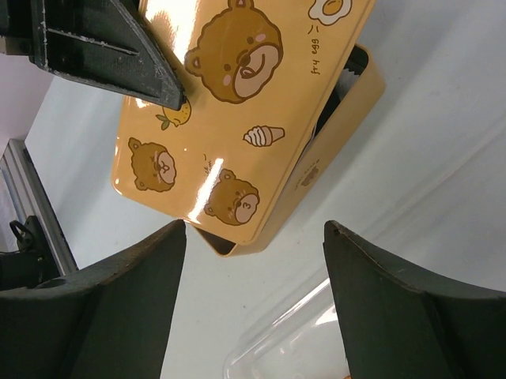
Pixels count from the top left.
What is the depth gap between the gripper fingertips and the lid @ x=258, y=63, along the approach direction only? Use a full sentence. Moving straight along its axis, the tool tip reaches the level of the lid @ x=258, y=63 after 0.078 metres.
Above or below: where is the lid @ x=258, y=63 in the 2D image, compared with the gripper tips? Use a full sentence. In the 2D image, the lid @ x=258, y=63 is above the gripper tips.
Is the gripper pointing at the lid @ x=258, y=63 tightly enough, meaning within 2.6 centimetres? no
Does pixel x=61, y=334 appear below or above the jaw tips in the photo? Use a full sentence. In the photo, pixel x=61, y=334 is below the jaw tips.
